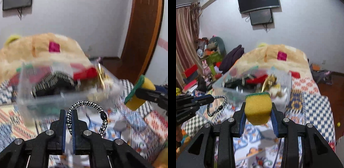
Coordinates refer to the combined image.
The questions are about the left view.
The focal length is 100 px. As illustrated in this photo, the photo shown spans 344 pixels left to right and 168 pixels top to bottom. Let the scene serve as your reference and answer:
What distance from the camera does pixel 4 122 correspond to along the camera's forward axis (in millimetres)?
166

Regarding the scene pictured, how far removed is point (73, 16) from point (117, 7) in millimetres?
1007

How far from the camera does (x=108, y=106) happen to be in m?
0.277

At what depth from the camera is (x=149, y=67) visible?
113.3 cm

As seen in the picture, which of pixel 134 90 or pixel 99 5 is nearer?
pixel 134 90

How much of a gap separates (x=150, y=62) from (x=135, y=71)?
0.898 meters

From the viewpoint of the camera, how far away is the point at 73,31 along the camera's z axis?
58.26 inches

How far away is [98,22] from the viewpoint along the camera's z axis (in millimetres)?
1585

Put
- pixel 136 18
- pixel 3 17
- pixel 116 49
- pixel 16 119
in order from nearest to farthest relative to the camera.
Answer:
pixel 16 119 < pixel 3 17 < pixel 136 18 < pixel 116 49

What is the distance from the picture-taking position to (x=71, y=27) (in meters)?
1.433

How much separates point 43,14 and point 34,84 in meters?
1.304

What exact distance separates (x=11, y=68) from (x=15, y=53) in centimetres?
13.2

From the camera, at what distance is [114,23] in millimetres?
1747

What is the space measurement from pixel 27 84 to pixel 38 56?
0.366 meters

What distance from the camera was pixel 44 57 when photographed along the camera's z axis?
0.574m

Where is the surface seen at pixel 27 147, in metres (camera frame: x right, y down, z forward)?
(-0.040, 0.047, 0.057)

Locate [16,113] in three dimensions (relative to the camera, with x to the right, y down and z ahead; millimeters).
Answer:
(-159, 70, 198)

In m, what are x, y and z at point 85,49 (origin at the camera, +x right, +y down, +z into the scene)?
(0.046, -0.639, 1.815)

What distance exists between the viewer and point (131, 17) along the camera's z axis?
1.682 meters

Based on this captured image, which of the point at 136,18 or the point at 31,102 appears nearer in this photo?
the point at 31,102

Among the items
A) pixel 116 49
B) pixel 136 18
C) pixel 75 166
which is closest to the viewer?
pixel 75 166

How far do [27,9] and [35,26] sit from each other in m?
0.299

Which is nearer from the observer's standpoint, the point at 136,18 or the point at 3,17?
the point at 3,17
